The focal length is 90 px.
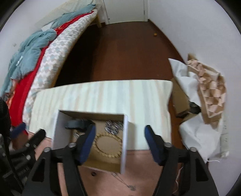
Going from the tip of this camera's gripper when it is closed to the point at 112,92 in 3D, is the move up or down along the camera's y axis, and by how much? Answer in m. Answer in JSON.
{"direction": "up", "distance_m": 0.069}

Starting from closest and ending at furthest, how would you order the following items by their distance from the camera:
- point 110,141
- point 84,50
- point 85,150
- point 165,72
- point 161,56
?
point 85,150, point 110,141, point 165,72, point 161,56, point 84,50

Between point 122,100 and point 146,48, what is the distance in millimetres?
1053

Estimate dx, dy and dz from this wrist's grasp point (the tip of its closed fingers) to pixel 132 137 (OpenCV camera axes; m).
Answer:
(0.031, 0.054, 0.100)

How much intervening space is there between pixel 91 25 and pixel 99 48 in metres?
1.22

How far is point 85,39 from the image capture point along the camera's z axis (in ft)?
4.30

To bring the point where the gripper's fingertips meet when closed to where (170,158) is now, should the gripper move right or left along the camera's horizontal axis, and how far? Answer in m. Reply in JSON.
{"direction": "right", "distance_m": 0.039}

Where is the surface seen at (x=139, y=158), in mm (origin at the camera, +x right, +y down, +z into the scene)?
(49, 145, 205)

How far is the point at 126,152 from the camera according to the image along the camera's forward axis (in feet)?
0.70

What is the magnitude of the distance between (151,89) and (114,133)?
173 mm

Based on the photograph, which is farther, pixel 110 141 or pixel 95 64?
pixel 95 64

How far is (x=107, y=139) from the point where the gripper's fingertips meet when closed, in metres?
0.13

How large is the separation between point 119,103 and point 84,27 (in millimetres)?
1093

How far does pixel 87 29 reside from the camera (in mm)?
1568

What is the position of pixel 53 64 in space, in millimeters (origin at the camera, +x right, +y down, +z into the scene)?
(-412, -234, 432)

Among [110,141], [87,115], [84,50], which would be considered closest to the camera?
[87,115]

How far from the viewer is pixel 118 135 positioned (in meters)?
0.23

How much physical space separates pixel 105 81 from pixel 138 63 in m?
0.75

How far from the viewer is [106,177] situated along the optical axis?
19.0cm

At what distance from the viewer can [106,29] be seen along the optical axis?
1.41 meters

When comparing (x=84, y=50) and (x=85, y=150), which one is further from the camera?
(x=84, y=50)

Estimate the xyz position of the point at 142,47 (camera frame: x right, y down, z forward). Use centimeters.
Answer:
(28.4, -71.5, 102.7)

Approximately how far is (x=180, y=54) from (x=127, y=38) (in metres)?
0.80

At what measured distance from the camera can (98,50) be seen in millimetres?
1100

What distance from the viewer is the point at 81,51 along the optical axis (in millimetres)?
1154

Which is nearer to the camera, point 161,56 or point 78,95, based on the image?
point 78,95

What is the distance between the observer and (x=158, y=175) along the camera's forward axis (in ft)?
0.58
